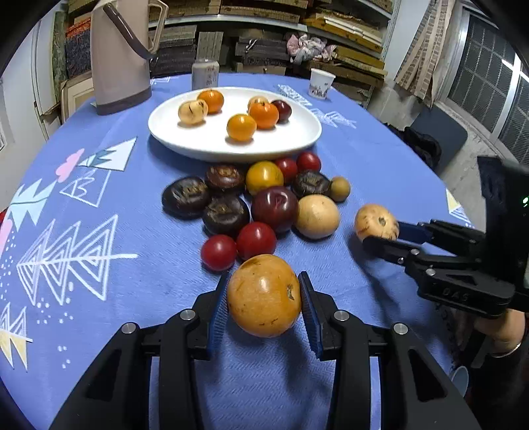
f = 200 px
width of the round orange-yellow fruit at x=264, y=298 in scene - 4 cm.
farther from viewpoint the can at x=205, y=74 vs the round orange-yellow fruit at x=264, y=298 - The can.
